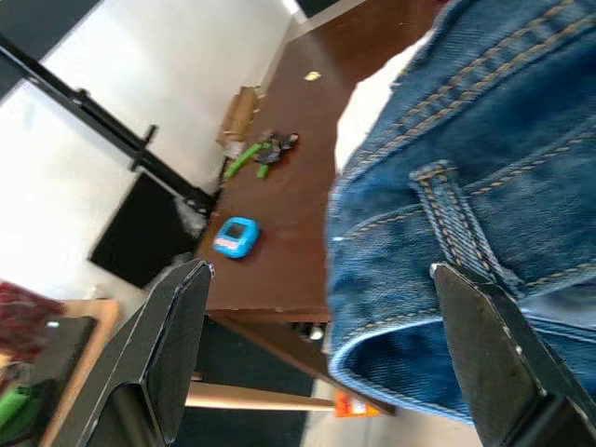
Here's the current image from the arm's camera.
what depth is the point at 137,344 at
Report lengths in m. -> 0.073 m
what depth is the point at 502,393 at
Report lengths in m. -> 0.075 m
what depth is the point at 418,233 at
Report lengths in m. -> 0.131 m
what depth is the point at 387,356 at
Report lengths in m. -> 0.135 m
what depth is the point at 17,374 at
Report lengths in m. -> 0.777 m
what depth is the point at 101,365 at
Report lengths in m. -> 0.069 m
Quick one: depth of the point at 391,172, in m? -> 0.150 m
